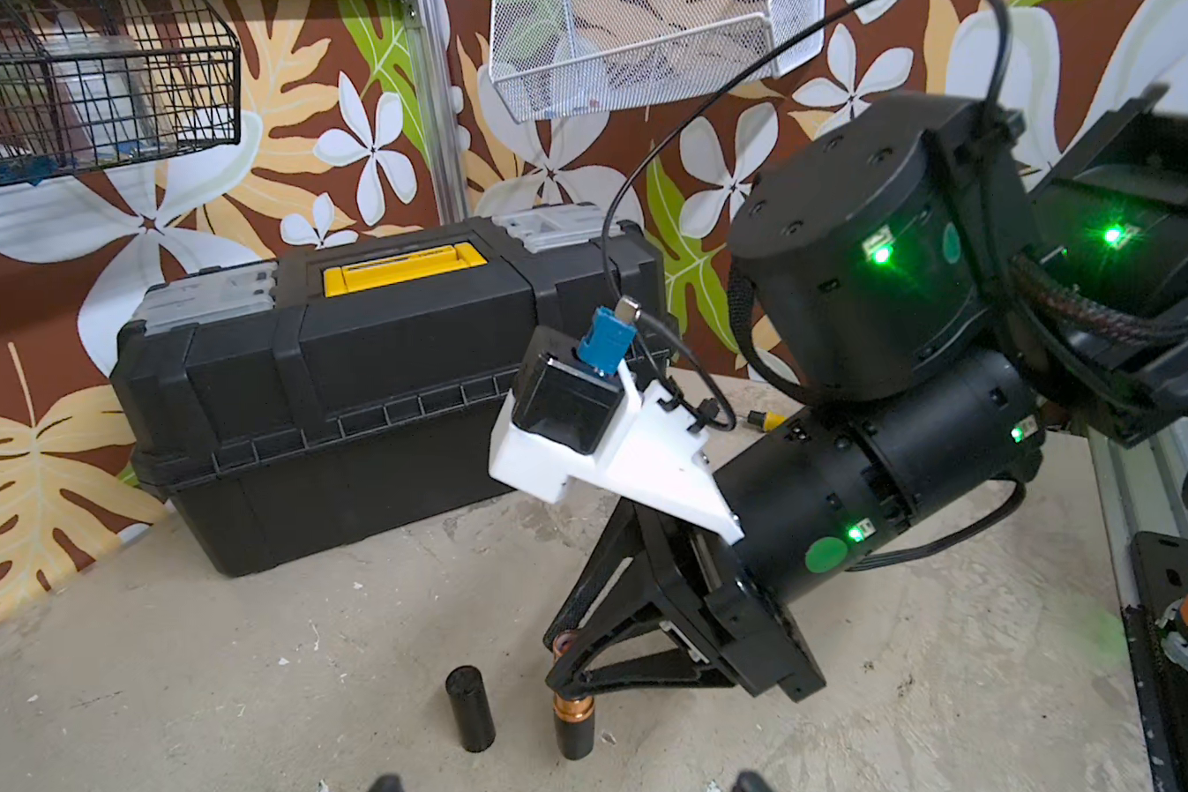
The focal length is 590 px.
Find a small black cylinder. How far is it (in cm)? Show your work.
Position in the image: (465, 684)
Opposite edges: (459, 666), (480, 750)
Apparent span = √((480 - 459)² + (750 - 666)²) = 87 px
Actual span ≈ 5.0 cm
Depth = focal length × actual span / apparent span = 590 × 5.0 / 87 = 33.9 cm
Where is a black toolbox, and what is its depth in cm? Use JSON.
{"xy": [311, 379], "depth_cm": 40.8}
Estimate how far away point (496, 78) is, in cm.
54.7
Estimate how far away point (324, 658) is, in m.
0.400
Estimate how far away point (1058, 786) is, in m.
0.296
